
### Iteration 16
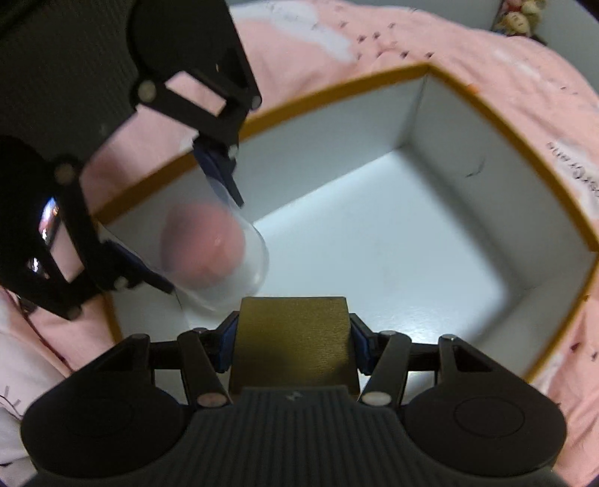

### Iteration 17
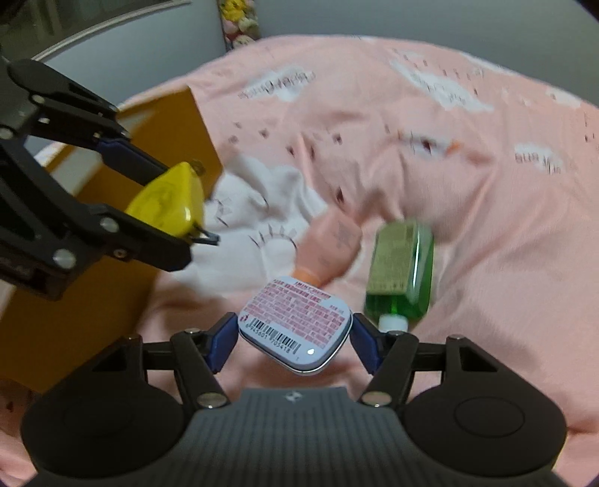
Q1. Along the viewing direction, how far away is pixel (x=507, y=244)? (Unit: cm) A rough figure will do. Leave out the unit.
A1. 15

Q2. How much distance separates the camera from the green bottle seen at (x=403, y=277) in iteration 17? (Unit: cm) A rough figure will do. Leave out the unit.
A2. 19

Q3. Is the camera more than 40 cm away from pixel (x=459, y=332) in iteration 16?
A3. no

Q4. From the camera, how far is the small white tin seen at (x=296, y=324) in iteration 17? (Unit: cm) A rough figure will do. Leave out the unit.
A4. 13

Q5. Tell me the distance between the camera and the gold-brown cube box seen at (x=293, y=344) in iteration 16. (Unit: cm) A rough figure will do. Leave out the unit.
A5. 11

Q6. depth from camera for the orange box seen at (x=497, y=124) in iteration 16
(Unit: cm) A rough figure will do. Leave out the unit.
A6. 16

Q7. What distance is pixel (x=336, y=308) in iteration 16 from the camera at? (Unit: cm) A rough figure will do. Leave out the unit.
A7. 13

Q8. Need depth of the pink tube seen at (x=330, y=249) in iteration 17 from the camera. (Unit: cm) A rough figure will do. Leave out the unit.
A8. 22

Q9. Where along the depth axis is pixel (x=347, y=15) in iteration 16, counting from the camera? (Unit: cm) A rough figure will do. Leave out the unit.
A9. 34

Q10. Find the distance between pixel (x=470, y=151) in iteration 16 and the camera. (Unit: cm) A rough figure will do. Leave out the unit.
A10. 20

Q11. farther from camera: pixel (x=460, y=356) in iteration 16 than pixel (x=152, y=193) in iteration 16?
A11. no

